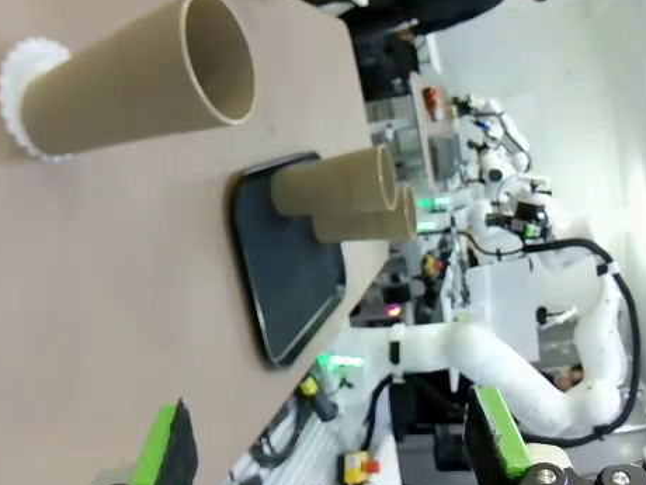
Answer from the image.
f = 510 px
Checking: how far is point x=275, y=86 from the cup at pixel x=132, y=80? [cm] 50.8 cm.
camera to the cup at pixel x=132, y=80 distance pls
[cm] 27.2 cm.
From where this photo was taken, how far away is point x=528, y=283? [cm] 258.2 cm.
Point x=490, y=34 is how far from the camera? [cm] 482.2 cm.
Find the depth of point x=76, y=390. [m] 0.348 m.
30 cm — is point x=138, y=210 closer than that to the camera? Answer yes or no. No.
